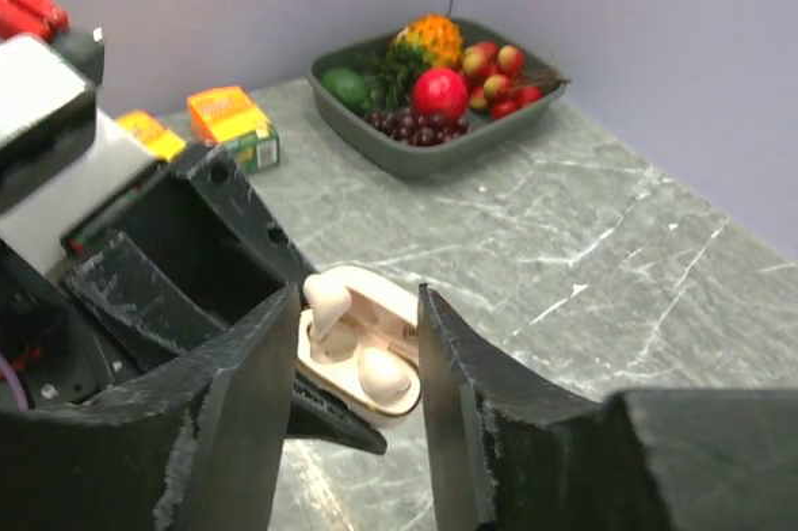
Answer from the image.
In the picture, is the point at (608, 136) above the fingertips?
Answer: yes
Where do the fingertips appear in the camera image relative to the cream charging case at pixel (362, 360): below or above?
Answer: above
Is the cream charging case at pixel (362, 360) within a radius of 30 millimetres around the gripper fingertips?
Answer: no
